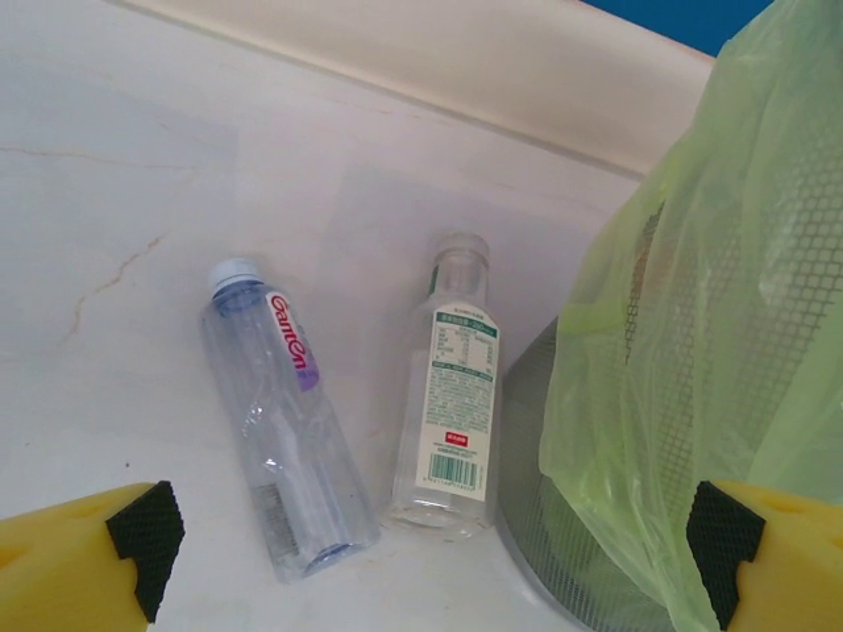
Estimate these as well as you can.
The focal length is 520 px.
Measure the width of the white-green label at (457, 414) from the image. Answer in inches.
1.5 in
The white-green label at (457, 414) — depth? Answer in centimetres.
28.0 cm
